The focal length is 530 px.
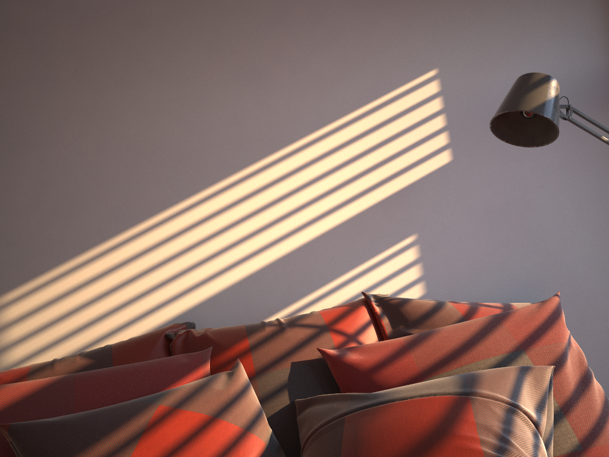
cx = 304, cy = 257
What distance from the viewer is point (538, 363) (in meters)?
1.35

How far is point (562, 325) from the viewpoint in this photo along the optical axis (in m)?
1.46

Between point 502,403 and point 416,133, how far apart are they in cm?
124

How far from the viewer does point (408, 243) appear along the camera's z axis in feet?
6.66

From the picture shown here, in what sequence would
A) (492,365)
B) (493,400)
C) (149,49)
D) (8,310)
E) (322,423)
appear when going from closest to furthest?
(493,400) < (322,423) < (492,365) < (8,310) < (149,49)

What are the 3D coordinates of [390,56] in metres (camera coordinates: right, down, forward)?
(0.34, -0.79, 2.08)

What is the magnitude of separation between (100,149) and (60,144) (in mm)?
138

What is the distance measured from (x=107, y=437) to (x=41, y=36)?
152 cm

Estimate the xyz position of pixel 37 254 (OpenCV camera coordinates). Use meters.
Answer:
(-0.94, -0.01, 1.86)

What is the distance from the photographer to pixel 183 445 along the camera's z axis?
1.16m

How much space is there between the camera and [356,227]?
6.59 feet

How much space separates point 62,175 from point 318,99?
983mm

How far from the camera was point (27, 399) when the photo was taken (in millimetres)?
1306

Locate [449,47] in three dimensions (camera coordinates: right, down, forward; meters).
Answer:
(0.58, -0.84, 2.11)

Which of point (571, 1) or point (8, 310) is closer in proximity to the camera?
point (8, 310)

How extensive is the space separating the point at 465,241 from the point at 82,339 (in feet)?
4.82

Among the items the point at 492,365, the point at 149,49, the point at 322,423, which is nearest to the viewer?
the point at 322,423

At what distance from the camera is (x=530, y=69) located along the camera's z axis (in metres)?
2.15

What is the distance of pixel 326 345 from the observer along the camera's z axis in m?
1.61

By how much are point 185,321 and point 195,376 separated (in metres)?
0.44

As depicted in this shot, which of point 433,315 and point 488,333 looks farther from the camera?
point 433,315

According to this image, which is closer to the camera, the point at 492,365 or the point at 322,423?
the point at 322,423

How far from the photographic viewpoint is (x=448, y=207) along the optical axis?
2.06 meters
